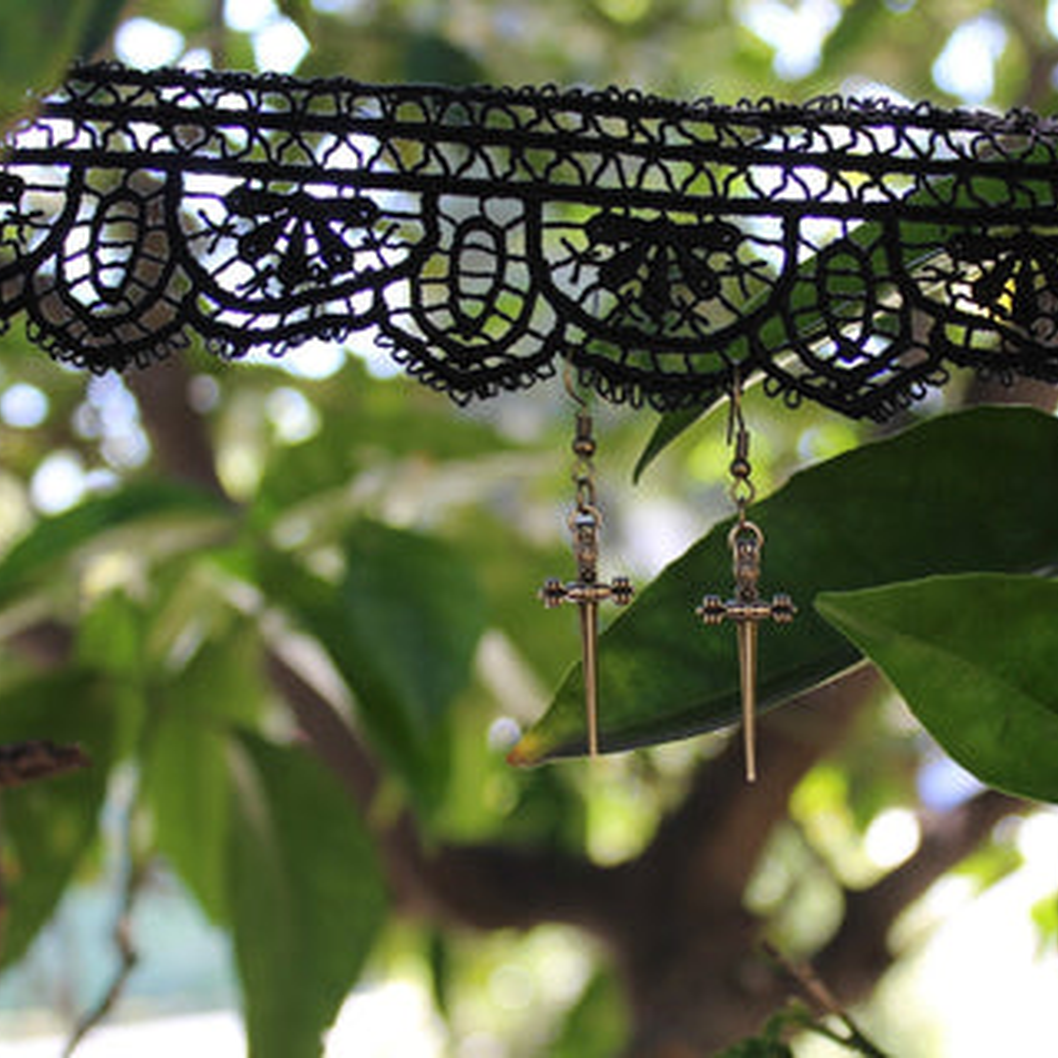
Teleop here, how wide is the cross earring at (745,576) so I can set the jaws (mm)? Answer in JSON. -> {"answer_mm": 11}
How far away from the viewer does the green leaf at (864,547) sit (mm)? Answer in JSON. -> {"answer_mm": 304}
